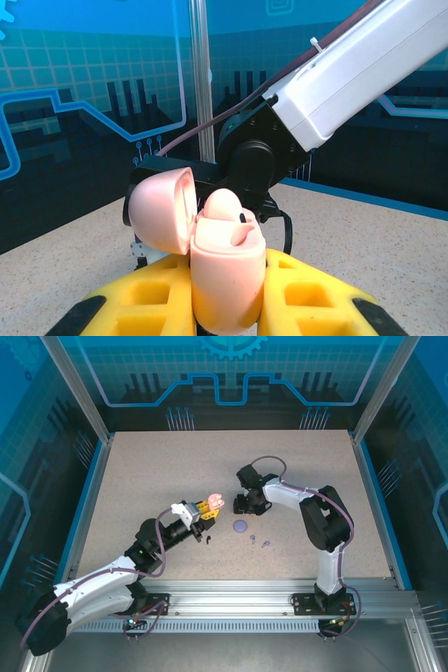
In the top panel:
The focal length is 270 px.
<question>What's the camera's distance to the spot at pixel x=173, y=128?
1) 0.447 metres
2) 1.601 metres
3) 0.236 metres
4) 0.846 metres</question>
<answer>4</answer>
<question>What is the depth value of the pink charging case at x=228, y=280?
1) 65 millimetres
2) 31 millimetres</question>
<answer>1</answer>
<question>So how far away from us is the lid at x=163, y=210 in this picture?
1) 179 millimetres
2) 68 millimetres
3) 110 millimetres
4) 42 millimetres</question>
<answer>2</answer>
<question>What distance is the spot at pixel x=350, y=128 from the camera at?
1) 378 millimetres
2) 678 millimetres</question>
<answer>2</answer>
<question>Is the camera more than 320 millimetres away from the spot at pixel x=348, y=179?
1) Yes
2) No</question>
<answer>1</answer>
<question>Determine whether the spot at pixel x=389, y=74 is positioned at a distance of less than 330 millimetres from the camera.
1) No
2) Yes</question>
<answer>2</answer>
